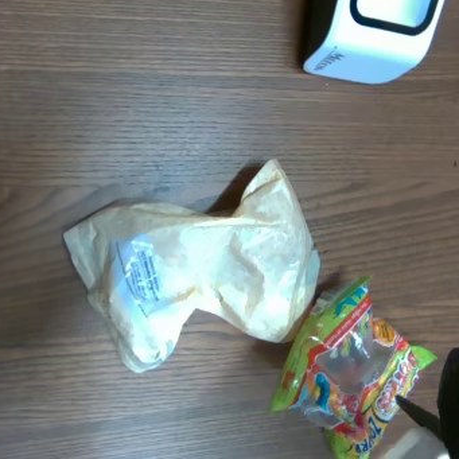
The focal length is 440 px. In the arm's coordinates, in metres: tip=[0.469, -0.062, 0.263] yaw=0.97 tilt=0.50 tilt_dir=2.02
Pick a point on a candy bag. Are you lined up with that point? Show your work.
Candy bag: at (354, 365)
Going straight down, the gripper lands at: (119, 255)
Offset right in the picture ~ 0.192 m
Offset up in the picture ~ -0.094 m
Picture right, in the arm's axes = (cos(yaw), sin(yaw)) = (cos(0.97), sin(0.97)) = (0.565, 0.825)
Picture up, in the arm's axes = (-sin(yaw), cos(yaw)) = (-0.825, 0.565)
Move = offset right * picture right + offset up * picture up = 0.192 * (0.565, 0.825) + (-0.094) * (-0.825, 0.565) = (0.186, 0.105) m
Goal = tip + move = (0.469, -0.062) + (0.186, 0.105) = (0.655, 0.043) m
Distance to move = sqrt(0.186**2 + 0.105**2) = 0.214 m
Lined up (within 0.02 m)? 0.214 >= 0.02, so no
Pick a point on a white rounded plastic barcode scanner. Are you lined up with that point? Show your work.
White rounded plastic barcode scanner: at (376, 10)
Going straight down, the gripper lands at: (119, 255)
Offset right in the picture ~ 0.187 m
Offset up in the picture ~ 0.185 m
Picture right, in the arm's axes = (cos(yaw), sin(yaw)) = (cos(0.97), sin(0.97)) = (0.565, 0.825)
Picture up, in the arm's axes = (-sin(yaw), cos(yaw)) = (-0.825, 0.565)
Move = offset right * picture right + offset up * picture up = 0.187 * (0.565, 0.825) + 0.185 * (-0.825, 0.565) = (-0.047, 0.259) m
Goal = tip + move = (0.469, -0.062) + (-0.047, 0.259) = (0.422, 0.197) m
Distance to move = sqrt((-0.047)**2 + 0.259**2) = 0.263 m
Lined up (within 0.02 m)? 0.263 >= 0.02, so no
